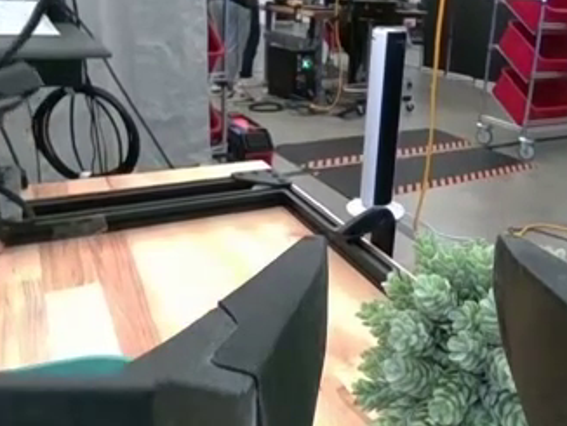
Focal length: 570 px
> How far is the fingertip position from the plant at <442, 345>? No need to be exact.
7 in
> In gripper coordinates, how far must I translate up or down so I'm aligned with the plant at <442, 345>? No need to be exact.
down: 5 in
